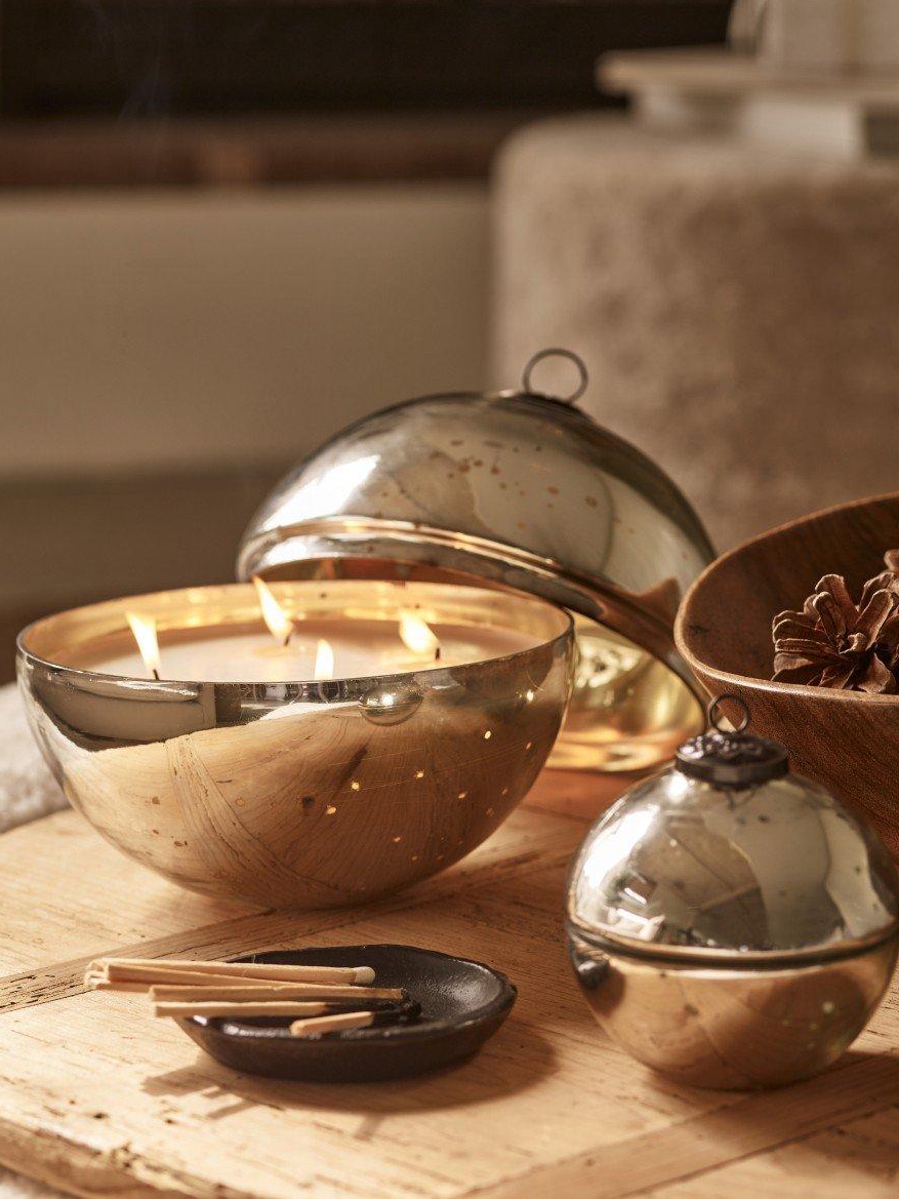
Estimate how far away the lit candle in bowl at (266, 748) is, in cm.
130.5
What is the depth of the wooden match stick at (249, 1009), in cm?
119.6
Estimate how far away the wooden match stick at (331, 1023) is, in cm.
119.0
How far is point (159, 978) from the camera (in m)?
1.210
